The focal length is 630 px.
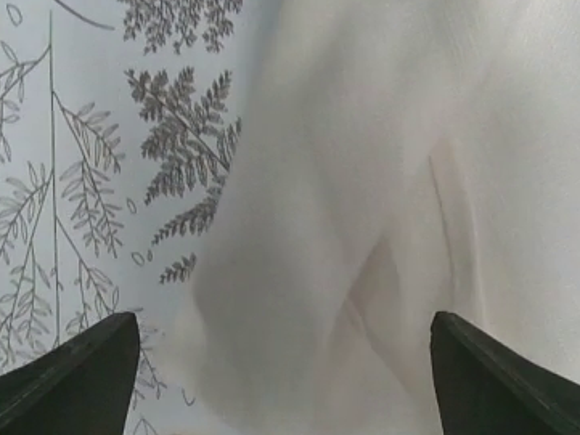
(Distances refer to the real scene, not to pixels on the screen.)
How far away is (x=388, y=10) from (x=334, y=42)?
15 mm

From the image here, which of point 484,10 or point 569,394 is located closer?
point 569,394

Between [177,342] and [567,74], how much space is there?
137mm

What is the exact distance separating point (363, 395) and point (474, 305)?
0.04 m

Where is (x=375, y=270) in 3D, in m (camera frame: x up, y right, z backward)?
(-0.015, 0.024, -0.178)

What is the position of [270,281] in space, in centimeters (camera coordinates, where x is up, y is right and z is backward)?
(-1.9, -0.6, -18.2)

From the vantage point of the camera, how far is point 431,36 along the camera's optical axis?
165mm

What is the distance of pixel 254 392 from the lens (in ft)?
0.63

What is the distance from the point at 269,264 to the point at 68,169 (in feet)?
0.25

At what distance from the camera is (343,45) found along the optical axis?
16.5 centimetres

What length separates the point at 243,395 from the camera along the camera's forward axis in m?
0.20

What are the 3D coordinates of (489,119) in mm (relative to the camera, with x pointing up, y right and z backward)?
(26, 53, -168)

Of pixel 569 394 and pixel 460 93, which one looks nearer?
pixel 569 394

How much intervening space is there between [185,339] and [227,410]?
1.03 inches

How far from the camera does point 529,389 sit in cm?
9.5

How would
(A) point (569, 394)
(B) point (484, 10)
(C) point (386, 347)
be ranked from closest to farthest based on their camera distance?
(A) point (569, 394)
(B) point (484, 10)
(C) point (386, 347)

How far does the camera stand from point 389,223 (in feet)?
0.57

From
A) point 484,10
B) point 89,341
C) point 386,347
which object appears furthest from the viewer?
point 386,347

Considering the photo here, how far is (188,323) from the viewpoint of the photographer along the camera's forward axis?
198mm

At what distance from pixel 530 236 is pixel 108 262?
5.08 inches

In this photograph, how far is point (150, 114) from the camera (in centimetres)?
19.4

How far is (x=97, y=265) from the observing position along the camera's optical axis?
0.675 ft
